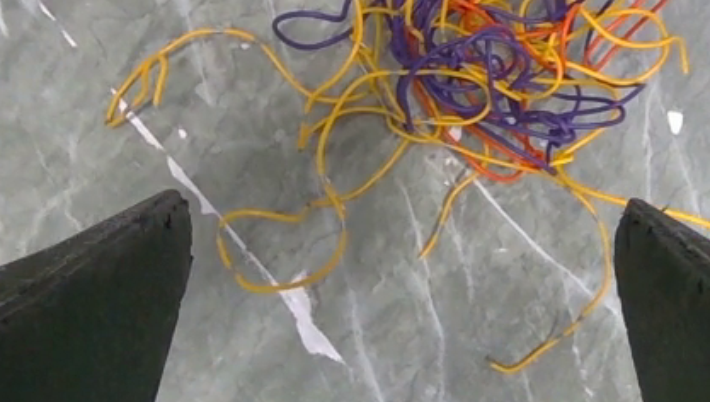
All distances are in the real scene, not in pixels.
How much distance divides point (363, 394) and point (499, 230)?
0.08 metres

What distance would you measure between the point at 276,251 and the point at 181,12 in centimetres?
8.5

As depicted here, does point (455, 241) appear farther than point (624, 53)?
No

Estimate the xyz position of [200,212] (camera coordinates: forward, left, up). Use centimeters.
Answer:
(24.3, 4.9, -0.3)

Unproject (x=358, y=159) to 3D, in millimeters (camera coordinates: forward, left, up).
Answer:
(260, -2, 15)

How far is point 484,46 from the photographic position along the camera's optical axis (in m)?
0.25

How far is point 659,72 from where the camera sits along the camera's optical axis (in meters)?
0.30

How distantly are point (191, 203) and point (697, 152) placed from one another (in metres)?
0.21

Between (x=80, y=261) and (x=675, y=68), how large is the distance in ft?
0.90

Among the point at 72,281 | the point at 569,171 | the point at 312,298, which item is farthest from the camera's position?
the point at 569,171

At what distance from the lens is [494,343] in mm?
272

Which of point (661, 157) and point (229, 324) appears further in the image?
point (661, 157)

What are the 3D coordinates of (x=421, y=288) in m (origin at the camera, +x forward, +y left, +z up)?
(0.264, -0.024, -0.031)

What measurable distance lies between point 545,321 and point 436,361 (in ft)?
0.15

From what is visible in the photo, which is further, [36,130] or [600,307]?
[600,307]

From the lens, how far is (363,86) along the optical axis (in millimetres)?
262

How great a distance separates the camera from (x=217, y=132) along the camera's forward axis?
24.6cm

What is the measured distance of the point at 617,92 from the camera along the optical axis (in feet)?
0.97

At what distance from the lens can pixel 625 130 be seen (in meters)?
0.30

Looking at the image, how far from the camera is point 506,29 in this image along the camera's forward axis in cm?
24.6

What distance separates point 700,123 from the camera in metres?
0.31

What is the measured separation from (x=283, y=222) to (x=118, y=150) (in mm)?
57

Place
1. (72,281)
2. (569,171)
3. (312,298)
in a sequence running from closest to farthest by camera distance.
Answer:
(72,281) < (312,298) < (569,171)
